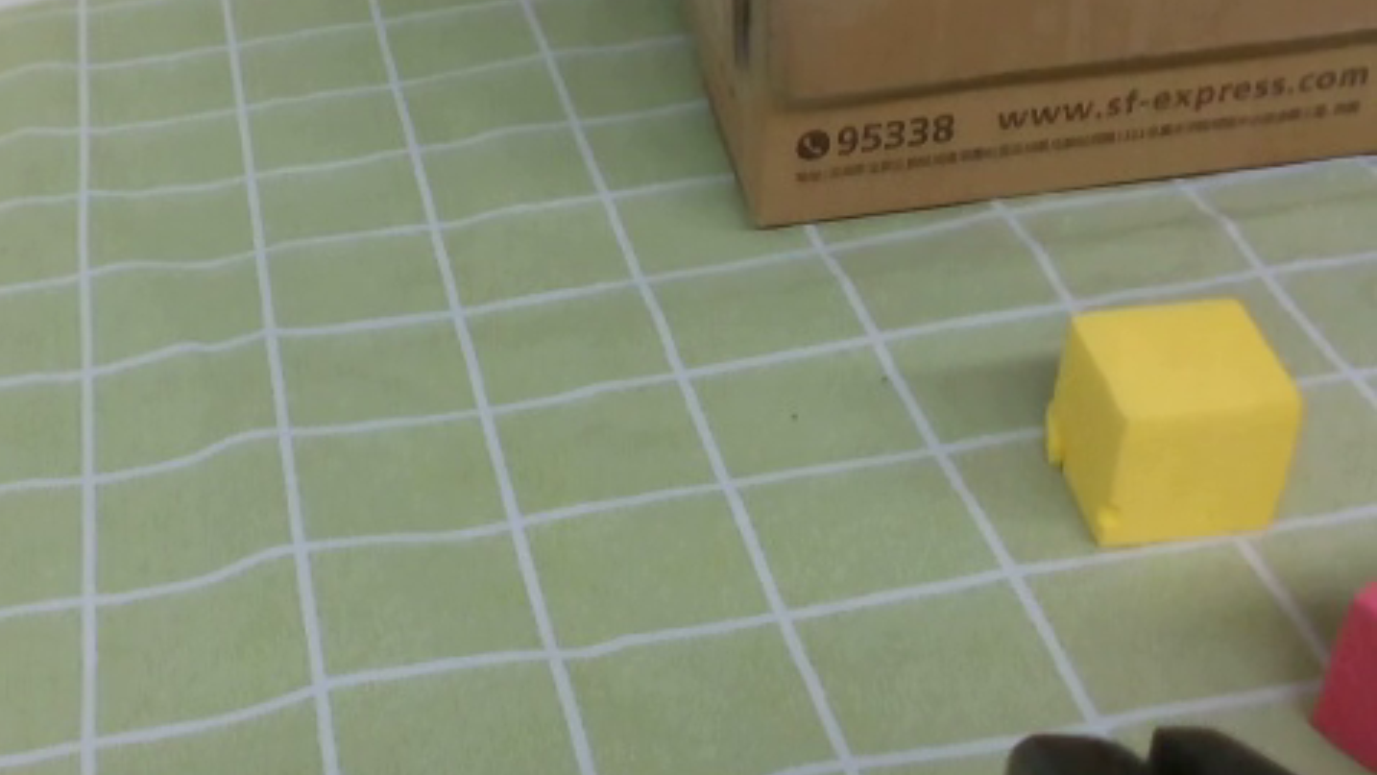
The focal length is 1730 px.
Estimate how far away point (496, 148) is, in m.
0.496
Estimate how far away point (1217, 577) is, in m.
0.350
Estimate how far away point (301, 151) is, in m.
0.503
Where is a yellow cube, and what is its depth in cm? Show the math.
Position in the image: (1173, 419)
Edge pixels: (1045, 432), (1304, 413)
Size in pixels = sqrt((1304 - 1045)^2 + (432 - 413)^2) = 260 px
True size ≈ 5.2 cm
Depth = focal length * true size / size in pixels = 1730 * 5.2 / 260 = 34.6 cm
